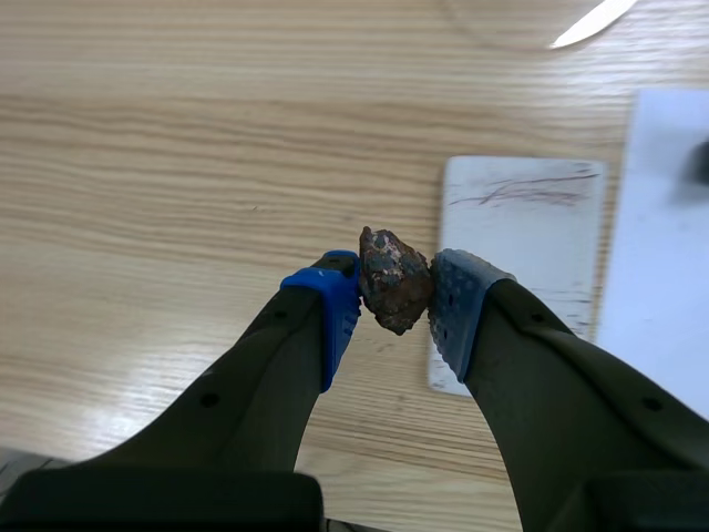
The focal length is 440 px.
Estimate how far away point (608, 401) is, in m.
0.073
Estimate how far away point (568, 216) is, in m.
0.168
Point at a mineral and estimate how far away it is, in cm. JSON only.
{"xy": [393, 280], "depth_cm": 12.5}
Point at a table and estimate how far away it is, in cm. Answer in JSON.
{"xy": [167, 145], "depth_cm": 21.5}
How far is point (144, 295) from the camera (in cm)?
22.4
